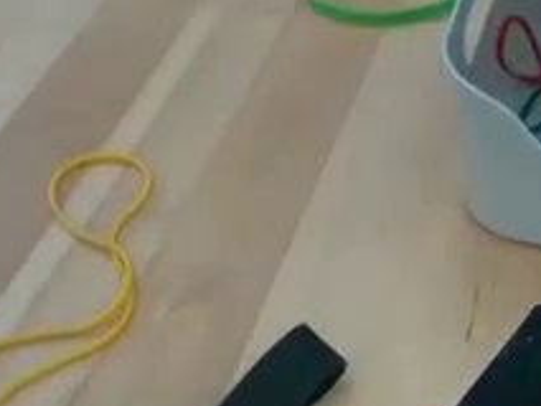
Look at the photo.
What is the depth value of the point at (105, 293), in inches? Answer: Close to 12.6 in.
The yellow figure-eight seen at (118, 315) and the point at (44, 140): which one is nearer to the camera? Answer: The closer one is the yellow figure-eight seen at (118, 315).
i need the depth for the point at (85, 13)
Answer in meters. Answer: That's 0.424 m.
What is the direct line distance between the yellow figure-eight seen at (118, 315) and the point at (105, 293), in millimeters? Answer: Around 12 mm, point to point.
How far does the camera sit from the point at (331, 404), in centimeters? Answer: Approximately 27.5 cm.
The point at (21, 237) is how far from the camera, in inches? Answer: It's about 13.5 in away.
